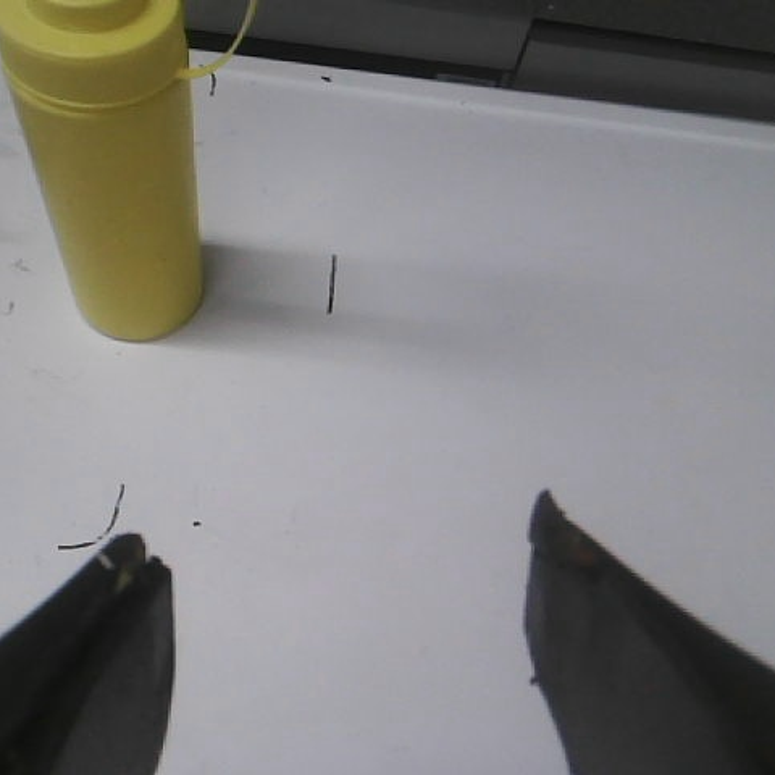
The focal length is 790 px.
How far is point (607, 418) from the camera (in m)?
0.39
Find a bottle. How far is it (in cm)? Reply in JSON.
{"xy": [96, 68], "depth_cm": 25.0}
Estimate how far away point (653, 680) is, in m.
0.07
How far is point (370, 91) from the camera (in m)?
0.49
